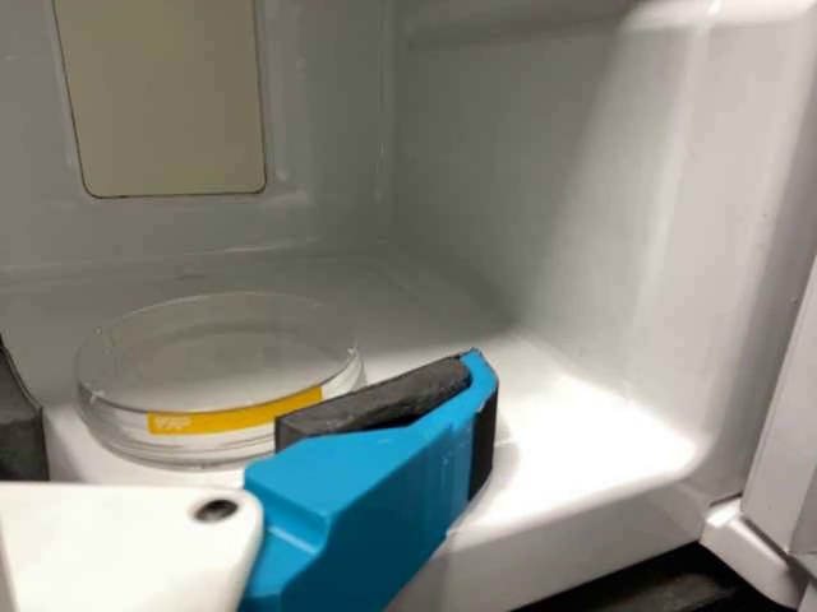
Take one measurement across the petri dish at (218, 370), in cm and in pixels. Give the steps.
Actual span ≈ 8.8 cm
Opposite edges: (77, 397), (361, 362)
Span in pixels = √((361 - 77)² + (397 - 362)²) = 286 px
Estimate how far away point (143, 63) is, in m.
0.316
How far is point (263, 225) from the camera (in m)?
0.371
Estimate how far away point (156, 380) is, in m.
0.204
